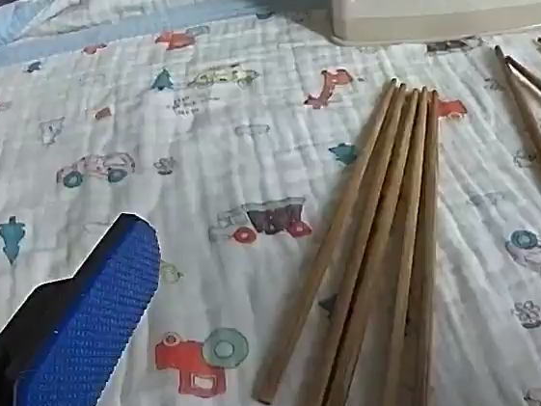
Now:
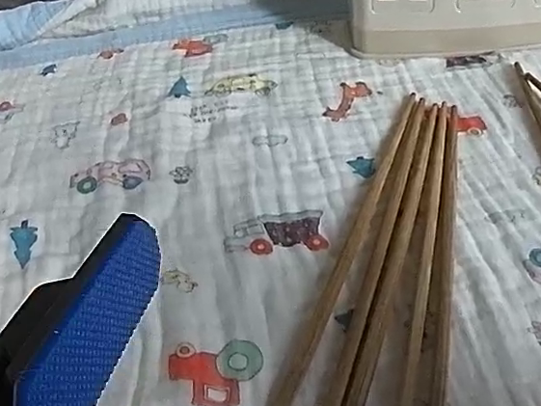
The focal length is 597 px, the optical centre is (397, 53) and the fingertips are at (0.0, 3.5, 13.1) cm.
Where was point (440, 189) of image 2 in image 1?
[421, 174]
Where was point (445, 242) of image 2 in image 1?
[426, 227]
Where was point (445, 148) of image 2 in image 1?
[426, 133]
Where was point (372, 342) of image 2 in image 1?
[356, 328]
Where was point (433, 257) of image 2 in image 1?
[415, 241]
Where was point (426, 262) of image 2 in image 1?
[408, 247]
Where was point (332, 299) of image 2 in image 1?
[315, 286]
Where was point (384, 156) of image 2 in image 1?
[365, 143]
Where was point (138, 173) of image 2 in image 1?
[123, 166]
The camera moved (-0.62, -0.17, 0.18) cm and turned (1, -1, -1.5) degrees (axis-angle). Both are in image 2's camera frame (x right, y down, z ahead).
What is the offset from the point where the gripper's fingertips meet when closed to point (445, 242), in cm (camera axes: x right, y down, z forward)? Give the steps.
Same point in image 1: (426, 227)
Lens distortion: small
With the camera's turn undone = (426, 227) rotated by (-1, 1, 1.5) degrees = (432, 239)
Parallax in x = 432 - 445 = -13 px
Pixels from centre = 432 - 397 = 35 px
Depth = (focal length * move right - pixels from centre * move ahead) / parallax = (597 * (-0.62) - 35 * 0.18) / (-13) = (-370.14 - 6.3) / (-13) = -376.44 / (-13) = 29.0 cm
Right of the camera ≈ 2.4 cm
Down from the camera ≈ 9.5 cm
From the fingertips = (right, down, depth) - fingertips = (2.4, 9.5, 29.0) - (0.0, 3.5, 13.1) = (2.4, 6.0, 15.9) cm
Between the fingers? no
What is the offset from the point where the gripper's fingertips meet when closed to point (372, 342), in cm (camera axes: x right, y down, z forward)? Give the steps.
Same point in image 1: (356, 328)
Lens distortion: too large to triangulate
Estimated depth ≈ 24.3 cm
Right of the camera ≈ -1.1 cm
Down from the camera ≈ 12.9 cm
From the fingertips = (right, down, depth) - fingertips = (-1.1, 12.9, 24.3) - (0.0, 3.5, 13.1) = (-1.1, 9.4, 11.2) cm
Between the fingers? no
